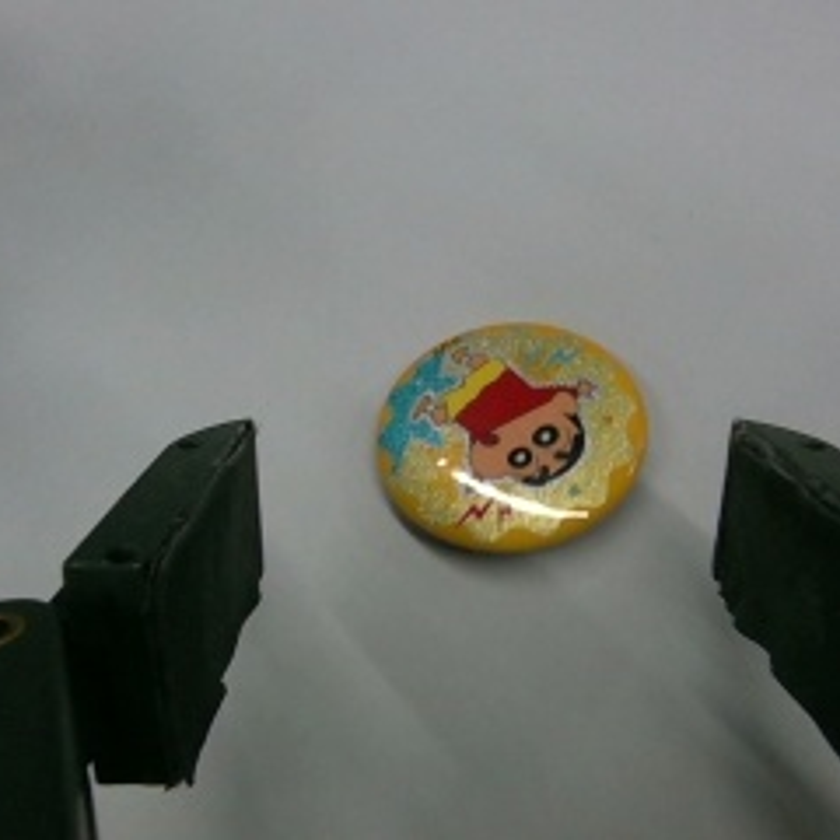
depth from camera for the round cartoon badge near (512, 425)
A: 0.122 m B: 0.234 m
A
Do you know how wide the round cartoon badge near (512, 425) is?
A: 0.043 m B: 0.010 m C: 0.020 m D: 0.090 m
A
